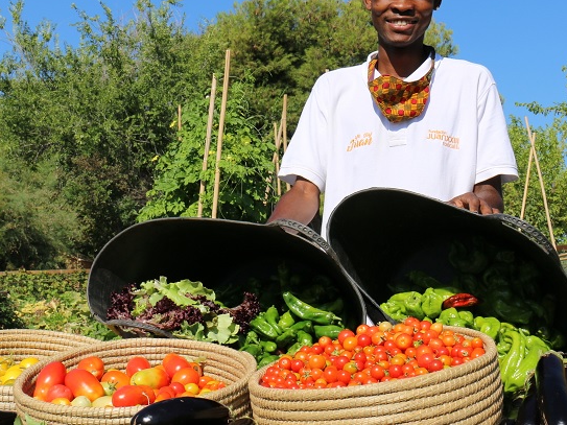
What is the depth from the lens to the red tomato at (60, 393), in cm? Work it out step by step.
Edges: (46, 399), (74, 396)
Actual size across the line of sight ≈ 7.3 cm
Size in pixels = √((74 − 46)² + (399 − 396)²) = 28 px
Focal length ≈ 860 px
Depth = focal length × actual size ÷ size in pixels = 860 × 7.3 ÷ 28 = 224.2 cm
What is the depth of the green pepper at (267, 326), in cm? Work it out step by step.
Edges: (254, 318), (277, 338)
Actual size across the line of sight ≈ 8.8 cm
Size in pixels = √((277 − 254)² + (338 − 318)²) = 30 px
Depth = focal length × actual size ÷ size in pixels = 860 × 8.8 ÷ 30 = 252.3 cm
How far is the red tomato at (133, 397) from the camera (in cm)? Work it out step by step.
Edges: (111, 398), (155, 395)
Actual size across the line of sight ≈ 11.2 cm
Size in pixels = √((155 − 111)² + (398 − 395)²) = 44 px
Depth = focal length × actual size ÷ size in pixels = 860 × 11.2 ÷ 44 = 218.9 cm
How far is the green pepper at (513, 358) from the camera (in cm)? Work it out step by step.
Edges: (517, 331), (507, 392)
Actual size across the line of sight ≈ 15.0 cm
Size in pixels = √((517 − 507)² + (392 − 331)²) = 62 px
Depth = focal length × actual size ÷ size in pixels = 860 × 15.0 ÷ 62 = 208.1 cm
